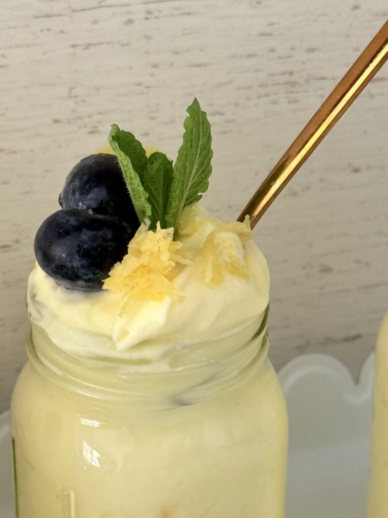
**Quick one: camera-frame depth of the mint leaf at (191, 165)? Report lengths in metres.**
Close to 0.254 m.

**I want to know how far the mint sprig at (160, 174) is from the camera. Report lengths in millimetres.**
I'd estimate 249 mm.

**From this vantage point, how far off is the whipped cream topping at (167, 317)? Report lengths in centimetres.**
Roughly 23.9 cm from the viewpoint.

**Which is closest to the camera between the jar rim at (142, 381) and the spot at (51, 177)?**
The jar rim at (142, 381), it seems.

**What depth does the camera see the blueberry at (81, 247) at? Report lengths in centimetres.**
Its depth is about 23.6 cm.

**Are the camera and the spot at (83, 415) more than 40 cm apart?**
no

